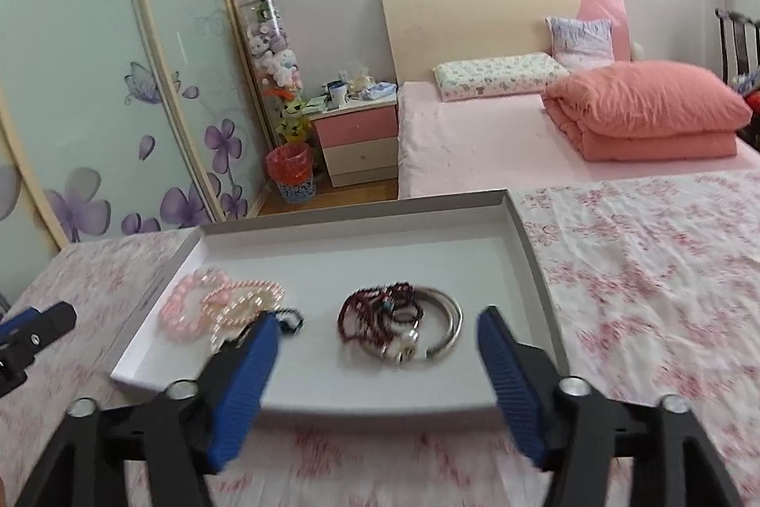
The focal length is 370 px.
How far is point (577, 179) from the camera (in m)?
0.95
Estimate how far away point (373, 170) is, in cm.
207.9
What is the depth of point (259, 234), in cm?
37.7
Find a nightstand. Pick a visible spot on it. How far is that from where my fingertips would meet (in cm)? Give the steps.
Where the fingertips would meet: pixel (382, 322), depth ≈ 12.9 cm
Nightstand: pixel (357, 134), depth ≈ 197.1 cm
Forward = object depth − fingertip depth = 197.1 − 12.9 = 184.2 cm
Right of the fingertips ≈ -11.7 cm
Down from the fingertips ≈ -49.8 cm
Straight-line distance = √(forward² + right² + down²) = √(184.2² + (-11.7)² + (-49.8)²) = 191.2 cm
